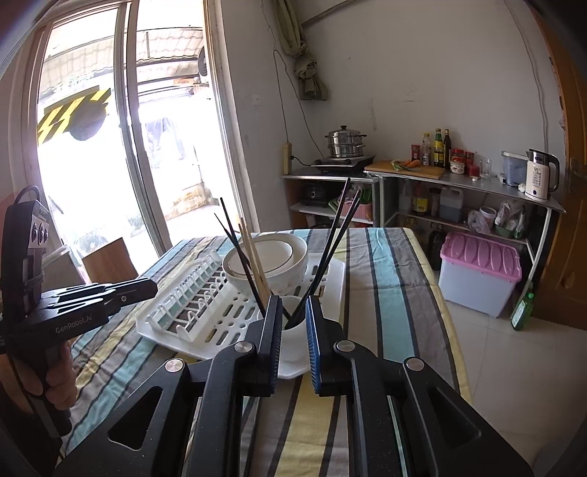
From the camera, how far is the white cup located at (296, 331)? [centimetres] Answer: It's about 25.1 centimetres away.
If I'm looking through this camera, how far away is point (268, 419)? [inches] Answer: Approximately 8.2 inches.
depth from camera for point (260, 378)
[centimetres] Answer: 6.8 centimetres, roughly.
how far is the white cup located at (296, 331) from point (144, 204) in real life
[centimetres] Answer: Just about 125.7 centimetres.
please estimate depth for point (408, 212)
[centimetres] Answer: It's roughly 138.7 centimetres from the lens.
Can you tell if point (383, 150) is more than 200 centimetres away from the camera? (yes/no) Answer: no
